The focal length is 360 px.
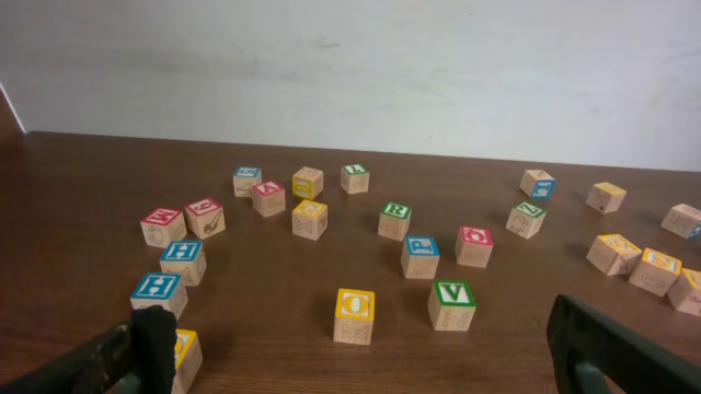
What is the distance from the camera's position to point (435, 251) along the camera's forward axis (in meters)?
0.35

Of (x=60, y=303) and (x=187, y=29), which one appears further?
(x=187, y=29)

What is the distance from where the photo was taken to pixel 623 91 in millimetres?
577

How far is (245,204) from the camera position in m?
0.46

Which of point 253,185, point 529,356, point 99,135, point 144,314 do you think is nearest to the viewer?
point 144,314

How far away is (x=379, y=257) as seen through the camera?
0.39m

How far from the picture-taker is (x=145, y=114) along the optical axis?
0.60m

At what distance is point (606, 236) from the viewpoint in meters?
0.39

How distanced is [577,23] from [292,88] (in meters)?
0.44

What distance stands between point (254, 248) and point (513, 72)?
476 millimetres

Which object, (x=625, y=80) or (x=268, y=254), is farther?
(x=625, y=80)

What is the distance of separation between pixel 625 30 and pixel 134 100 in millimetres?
781

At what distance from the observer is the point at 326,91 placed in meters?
0.58

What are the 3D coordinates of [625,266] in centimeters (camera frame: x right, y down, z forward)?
(29.5, 7.4, 37.8)

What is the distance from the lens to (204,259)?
351 mm

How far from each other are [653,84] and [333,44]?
52.0 centimetres

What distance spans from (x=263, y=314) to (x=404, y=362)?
12.6 cm

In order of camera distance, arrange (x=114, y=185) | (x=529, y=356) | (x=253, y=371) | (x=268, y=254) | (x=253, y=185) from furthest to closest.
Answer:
(x=114, y=185)
(x=253, y=185)
(x=268, y=254)
(x=529, y=356)
(x=253, y=371)

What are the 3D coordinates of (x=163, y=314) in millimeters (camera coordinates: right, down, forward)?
(-46, 29, 86)

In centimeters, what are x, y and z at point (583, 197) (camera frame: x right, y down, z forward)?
(35.6, 0.0, 54.1)

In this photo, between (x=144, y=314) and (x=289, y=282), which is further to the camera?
(x=289, y=282)

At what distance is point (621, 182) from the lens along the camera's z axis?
597 millimetres

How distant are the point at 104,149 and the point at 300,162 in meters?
0.32
